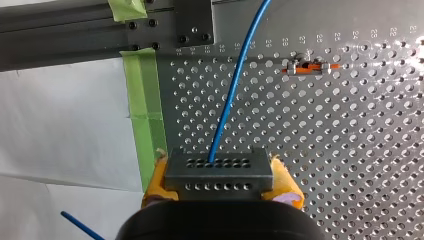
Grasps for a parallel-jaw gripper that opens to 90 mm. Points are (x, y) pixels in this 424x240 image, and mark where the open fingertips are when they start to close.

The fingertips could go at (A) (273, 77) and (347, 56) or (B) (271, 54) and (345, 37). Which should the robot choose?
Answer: A

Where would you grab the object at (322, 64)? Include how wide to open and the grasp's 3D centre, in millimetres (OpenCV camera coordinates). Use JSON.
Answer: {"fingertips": [[308, 46], [308, 85]], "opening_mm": 32, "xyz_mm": [79, -52, 251]}

